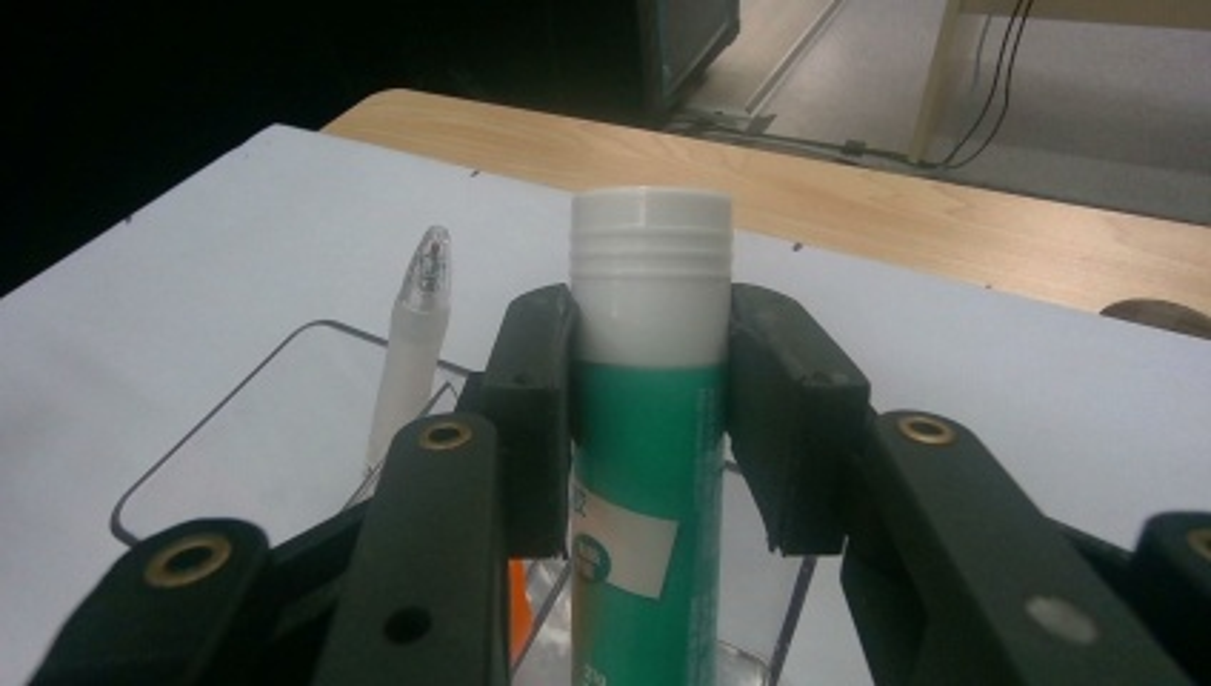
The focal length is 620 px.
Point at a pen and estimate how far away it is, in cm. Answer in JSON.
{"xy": [421, 301], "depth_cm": 12.1}
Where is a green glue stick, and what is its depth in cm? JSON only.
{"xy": [649, 232], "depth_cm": 8.6}
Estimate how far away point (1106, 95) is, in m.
1.536
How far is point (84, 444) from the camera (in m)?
0.275
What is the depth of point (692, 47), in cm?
165.6
